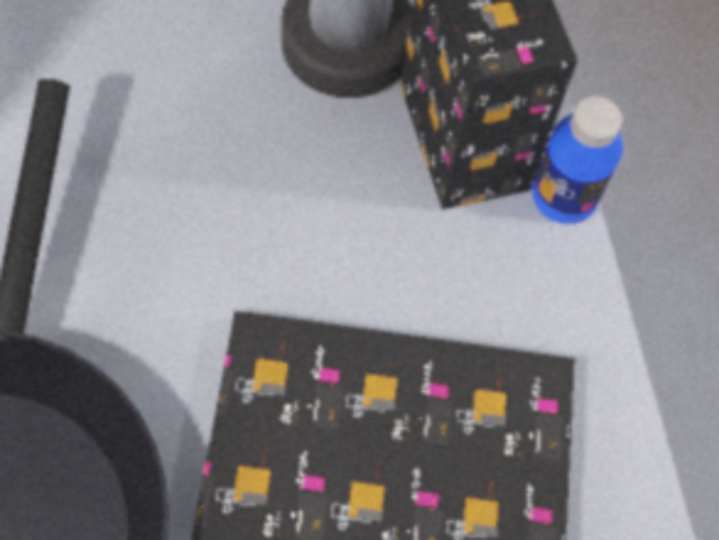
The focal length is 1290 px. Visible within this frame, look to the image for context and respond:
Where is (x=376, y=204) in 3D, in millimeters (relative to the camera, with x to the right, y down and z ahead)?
(12, -45, 895)

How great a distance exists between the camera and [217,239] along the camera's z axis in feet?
2.87

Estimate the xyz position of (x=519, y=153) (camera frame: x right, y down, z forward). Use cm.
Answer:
(10.5, -7.7, 84.7)

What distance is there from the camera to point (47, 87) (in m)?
0.83

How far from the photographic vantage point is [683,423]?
5.408 ft

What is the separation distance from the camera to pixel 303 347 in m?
0.83

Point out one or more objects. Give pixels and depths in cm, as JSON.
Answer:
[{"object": "bottle", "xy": [580, 163], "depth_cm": 82.8}, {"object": "box", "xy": [484, 65], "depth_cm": 75.1}, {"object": "book", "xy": [388, 457], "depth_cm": 80.4}]

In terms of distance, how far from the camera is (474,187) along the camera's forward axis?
0.88 meters

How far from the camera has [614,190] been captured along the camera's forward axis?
70.29 inches

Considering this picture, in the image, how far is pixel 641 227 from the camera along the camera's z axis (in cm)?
176.4

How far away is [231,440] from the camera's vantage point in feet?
2.63
